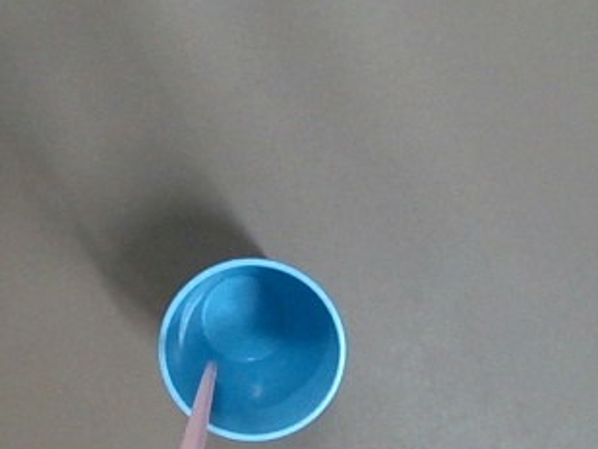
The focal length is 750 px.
If I'm looking through this camera, how far away is the spot at pixel 504,343? roughly 0.426 metres
I'm checking: the spot at pixel 333,221 further than 0.9 metres from the camera? no
For the log: distance between the spot at pixel 504,343 and the spot at pixel 269,368? roughly 0.133 metres
